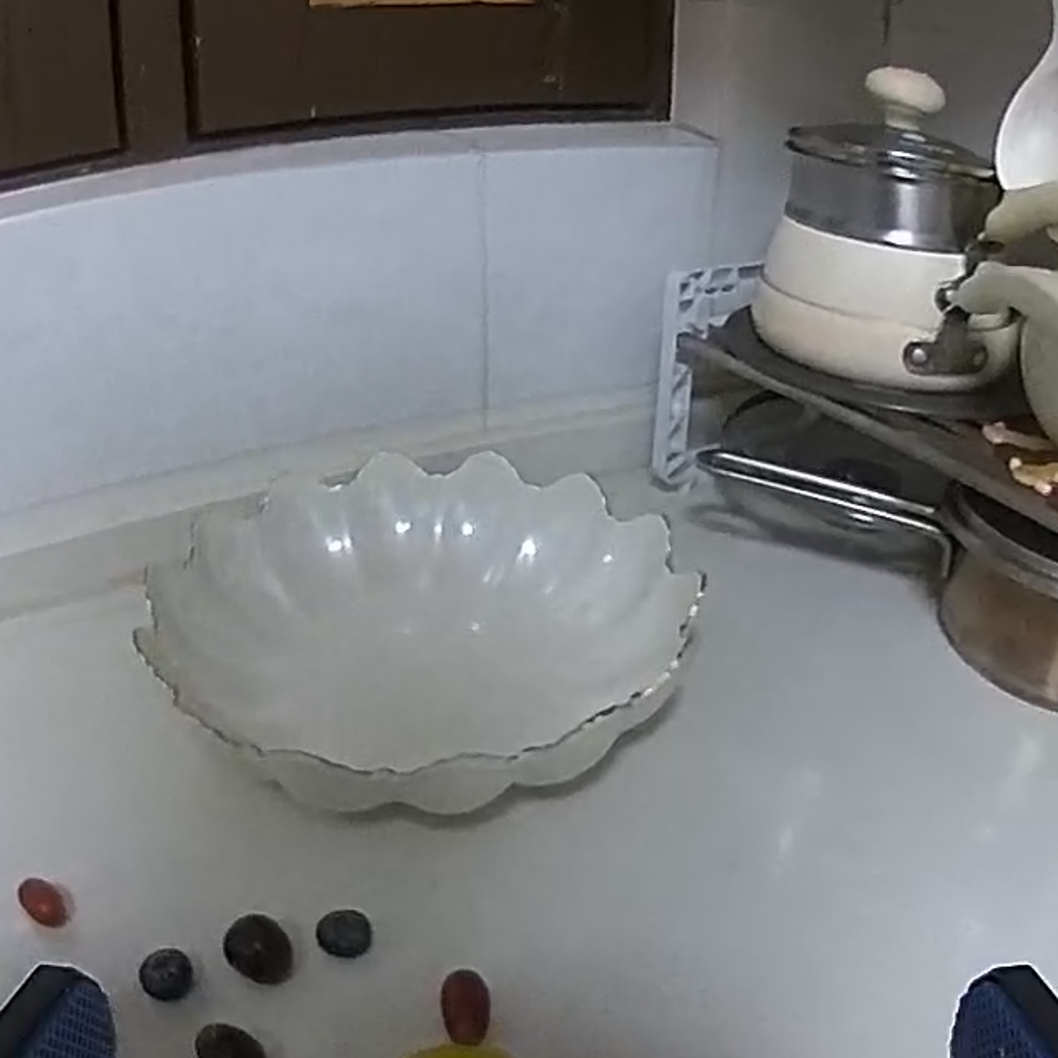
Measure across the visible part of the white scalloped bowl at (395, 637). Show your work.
Real size: about 27.1 cm
Opposite edges: (137, 633), (687, 633)
Size in the image = 687 - 137 = 550 px
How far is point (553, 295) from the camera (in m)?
0.675
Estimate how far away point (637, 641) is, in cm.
52.9
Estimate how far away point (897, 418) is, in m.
0.542
